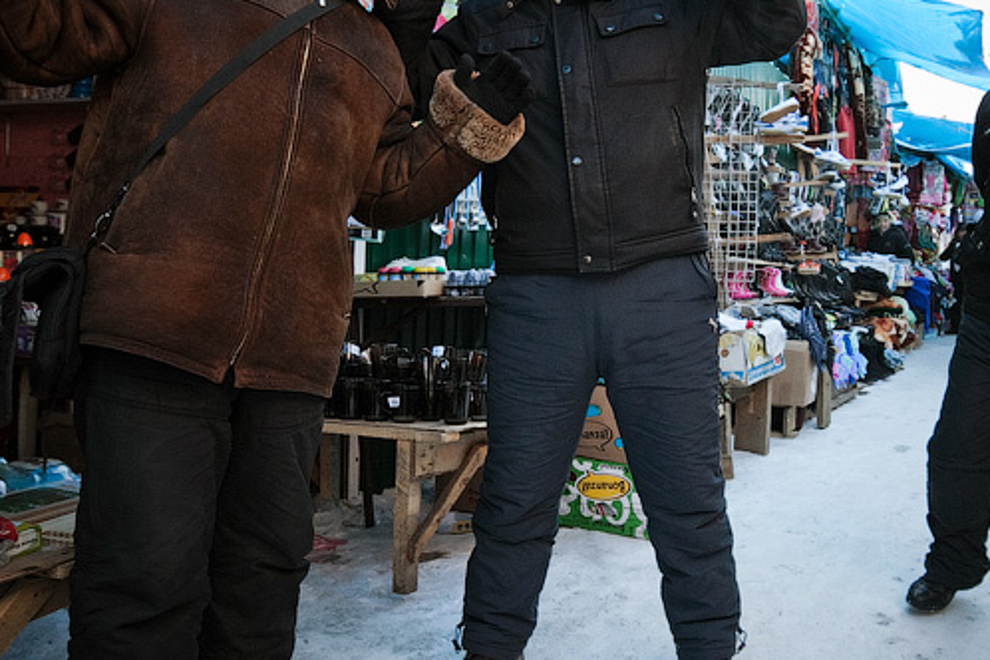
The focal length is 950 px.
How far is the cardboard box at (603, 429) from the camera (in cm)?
423.4
